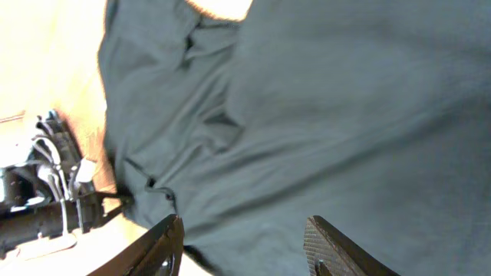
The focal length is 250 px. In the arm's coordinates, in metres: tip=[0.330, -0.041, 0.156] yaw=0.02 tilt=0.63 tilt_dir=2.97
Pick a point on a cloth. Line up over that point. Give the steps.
Cloth: pixel (322, 115)
Spot straight below the gripper: (352, 130)
Gap right in the image: about -0.028 m
Gap up in the image: about 0.010 m
Image right, in the arm's axes = (cos(yaw), sin(yaw)) = (cos(0.02), sin(0.02)) = (1.000, 0.020)
Image up, in the arm's axes = (-sin(yaw), cos(yaw)) = (-0.020, 1.000)
Move = gap right * image right + gap up * image up = -0.028 * (1.000, 0.020) + 0.010 * (-0.020, 1.000) = (-0.028, 0.009) m
Target = tip + move = (0.330, -0.041) + (-0.028, 0.009) = (0.302, -0.032) m
Distance to move = sqrt((-0.028)^2 + 0.009^2) = 0.029 m
Already lined up (within 0.02 m)? 0.029 >= 0.02, so no
